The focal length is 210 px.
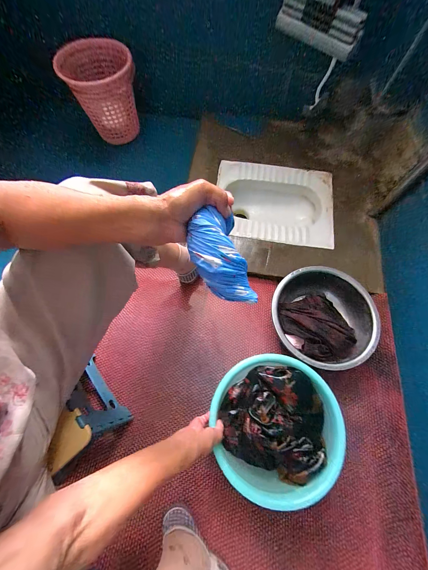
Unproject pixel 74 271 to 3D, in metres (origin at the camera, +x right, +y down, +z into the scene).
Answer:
(-0.237, -0.022, 0.363)

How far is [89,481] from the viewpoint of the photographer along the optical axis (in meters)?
0.302

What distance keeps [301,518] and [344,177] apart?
1083 mm

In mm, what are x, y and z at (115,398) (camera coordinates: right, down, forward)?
(-294, 336, 619)

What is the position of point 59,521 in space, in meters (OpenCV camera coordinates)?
(-0.181, 0.277, 0.240)

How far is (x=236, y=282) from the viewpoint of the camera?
29.7cm

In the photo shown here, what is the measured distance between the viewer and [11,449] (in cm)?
21.1

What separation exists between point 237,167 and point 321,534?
48.50 inches

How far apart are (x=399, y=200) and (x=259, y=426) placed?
0.851 metres

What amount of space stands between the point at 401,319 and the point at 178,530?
2.899ft

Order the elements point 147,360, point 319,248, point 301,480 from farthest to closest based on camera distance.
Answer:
point 319,248 → point 147,360 → point 301,480

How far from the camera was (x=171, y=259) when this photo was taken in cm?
62.0

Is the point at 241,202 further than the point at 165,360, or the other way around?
the point at 241,202

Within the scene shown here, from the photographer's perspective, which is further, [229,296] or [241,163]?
[241,163]

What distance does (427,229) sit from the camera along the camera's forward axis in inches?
26.83

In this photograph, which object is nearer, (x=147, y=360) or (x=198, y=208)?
(x=198, y=208)

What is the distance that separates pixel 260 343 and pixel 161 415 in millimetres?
384

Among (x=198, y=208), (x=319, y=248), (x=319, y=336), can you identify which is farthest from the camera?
(x=319, y=248)

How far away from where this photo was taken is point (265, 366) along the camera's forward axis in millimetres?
575

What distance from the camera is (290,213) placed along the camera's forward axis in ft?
3.109

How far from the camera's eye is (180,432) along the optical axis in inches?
17.12

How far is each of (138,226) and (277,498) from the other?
0.628 metres

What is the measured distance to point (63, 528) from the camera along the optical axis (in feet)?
0.773
